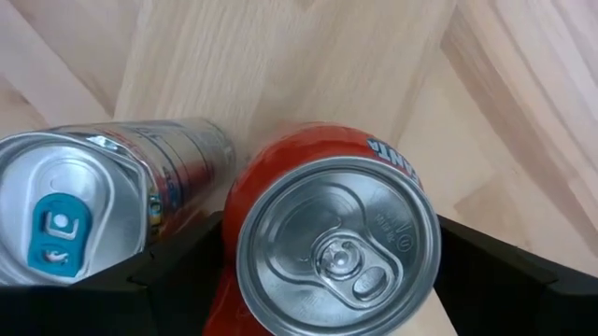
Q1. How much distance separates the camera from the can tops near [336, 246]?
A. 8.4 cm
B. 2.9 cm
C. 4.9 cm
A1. A

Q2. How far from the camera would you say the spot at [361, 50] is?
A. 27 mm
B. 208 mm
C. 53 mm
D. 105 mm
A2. B

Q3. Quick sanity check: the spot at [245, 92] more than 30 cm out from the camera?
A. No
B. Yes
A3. A

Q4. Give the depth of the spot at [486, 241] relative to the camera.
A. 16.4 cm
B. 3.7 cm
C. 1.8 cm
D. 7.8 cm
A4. D

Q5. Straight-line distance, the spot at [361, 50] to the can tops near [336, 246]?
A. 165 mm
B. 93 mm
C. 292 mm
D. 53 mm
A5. A

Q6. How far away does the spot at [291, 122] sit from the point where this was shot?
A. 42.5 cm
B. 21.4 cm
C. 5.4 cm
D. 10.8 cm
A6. B

